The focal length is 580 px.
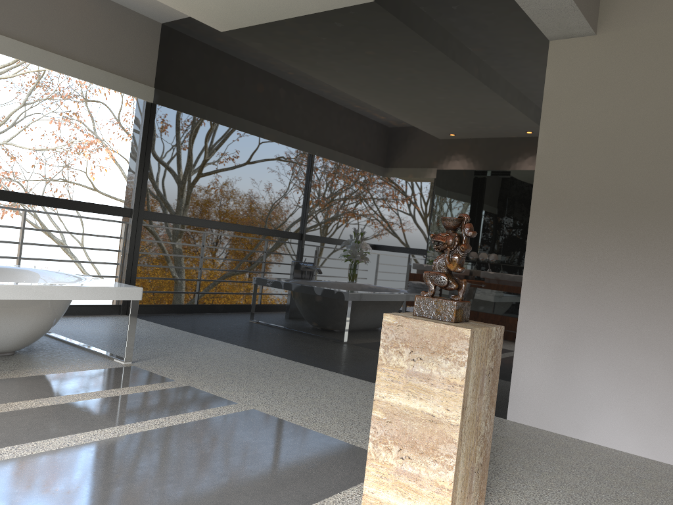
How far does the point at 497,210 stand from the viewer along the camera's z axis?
12.0 feet

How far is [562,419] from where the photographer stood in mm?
3335

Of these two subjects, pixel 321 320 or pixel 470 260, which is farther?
pixel 321 320

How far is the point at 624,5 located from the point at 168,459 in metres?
3.34

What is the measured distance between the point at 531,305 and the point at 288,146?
2.33 m

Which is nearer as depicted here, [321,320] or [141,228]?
[321,320]

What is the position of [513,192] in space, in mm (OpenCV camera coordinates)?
(1096, -332, 3607)

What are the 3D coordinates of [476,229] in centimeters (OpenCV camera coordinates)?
(90, -11, 374)

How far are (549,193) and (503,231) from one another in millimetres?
350

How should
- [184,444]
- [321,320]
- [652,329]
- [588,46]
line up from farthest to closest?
[321,320] → [588,46] → [652,329] → [184,444]

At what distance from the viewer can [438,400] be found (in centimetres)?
187

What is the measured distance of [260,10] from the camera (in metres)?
4.78

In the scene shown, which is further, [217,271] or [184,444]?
[217,271]

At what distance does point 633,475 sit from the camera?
2.77 m

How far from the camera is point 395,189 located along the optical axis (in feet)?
13.5

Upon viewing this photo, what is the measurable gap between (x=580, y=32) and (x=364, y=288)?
213 centimetres

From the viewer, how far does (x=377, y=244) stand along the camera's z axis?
418cm

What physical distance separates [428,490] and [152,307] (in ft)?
14.3

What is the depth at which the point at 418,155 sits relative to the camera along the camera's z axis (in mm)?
4033

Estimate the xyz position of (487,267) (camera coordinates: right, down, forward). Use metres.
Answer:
(0.95, 0.13, 3.67)

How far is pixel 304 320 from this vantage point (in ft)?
14.9

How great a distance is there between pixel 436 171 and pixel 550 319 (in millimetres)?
1216

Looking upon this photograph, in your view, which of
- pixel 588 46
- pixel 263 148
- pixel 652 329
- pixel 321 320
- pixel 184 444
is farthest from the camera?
pixel 263 148
